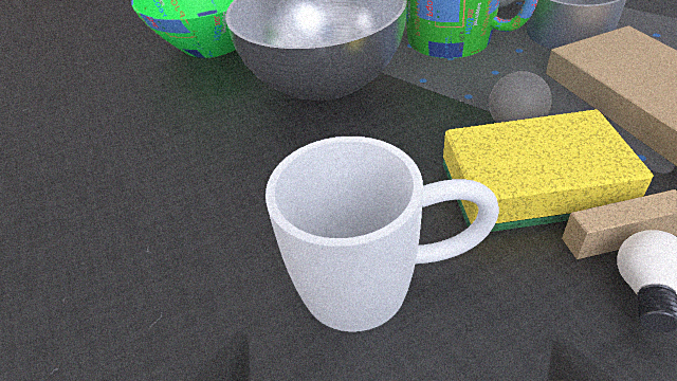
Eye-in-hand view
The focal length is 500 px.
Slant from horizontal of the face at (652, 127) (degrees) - 90°
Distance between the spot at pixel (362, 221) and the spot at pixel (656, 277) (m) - 0.151 m
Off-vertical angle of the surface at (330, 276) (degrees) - 2°
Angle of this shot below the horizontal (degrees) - 44°
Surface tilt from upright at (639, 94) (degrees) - 90°
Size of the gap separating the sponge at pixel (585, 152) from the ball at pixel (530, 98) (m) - 0.009 m
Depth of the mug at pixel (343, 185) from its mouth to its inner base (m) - 0.071 m
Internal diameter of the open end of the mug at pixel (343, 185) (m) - 0.064 m
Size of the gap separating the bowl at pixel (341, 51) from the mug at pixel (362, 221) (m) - 0.109 m
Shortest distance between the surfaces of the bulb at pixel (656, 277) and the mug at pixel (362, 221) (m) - 0.068 m
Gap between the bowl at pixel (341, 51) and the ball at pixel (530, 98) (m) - 0.079 m
